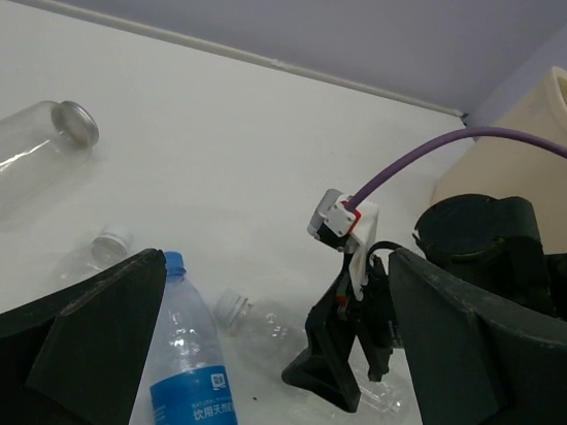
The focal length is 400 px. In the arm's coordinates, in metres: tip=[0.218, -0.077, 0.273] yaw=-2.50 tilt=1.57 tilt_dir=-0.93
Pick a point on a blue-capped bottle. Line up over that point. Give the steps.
Blue-capped bottle: at (190, 390)
Spot straight below the gripper: (155, 401)
Offset right in the picture ~ 0.021 m
Offset up in the picture ~ 0.007 m
Picture right, in the arm's axes = (cos(yaw), sin(yaw)) = (cos(-2.50), sin(-2.50)) = (-0.801, -0.598)
Picture up, in the arm's axes = (-sin(yaw), cos(yaw)) = (0.598, -0.801)
Move = offset right * picture right + offset up * picture up = 0.021 * (-0.801, -0.598) + 0.007 * (0.598, -0.801) = (-0.013, -0.018) m
Goal = tip + move = (0.218, -0.077) + (-0.013, -0.018) = (0.205, -0.095) m
Distance to move = sqrt((-0.013)**2 + (-0.018)**2) = 0.022 m
Lined up to begin with (within 0.02 m)? 0.022 >= 0.02, so no
